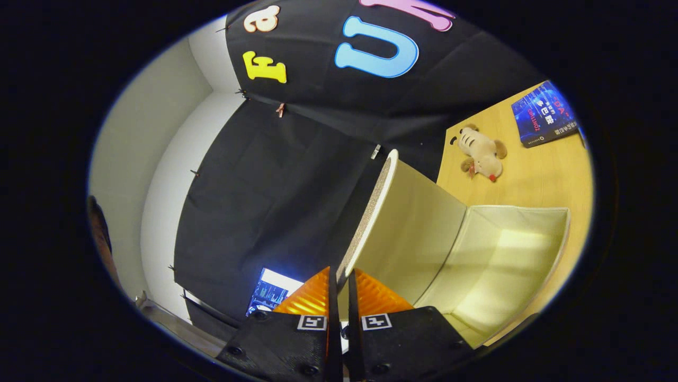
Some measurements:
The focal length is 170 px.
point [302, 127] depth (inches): 41.7
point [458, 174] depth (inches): 21.9
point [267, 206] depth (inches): 40.2
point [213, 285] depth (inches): 36.5
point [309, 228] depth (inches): 39.9
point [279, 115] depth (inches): 41.8
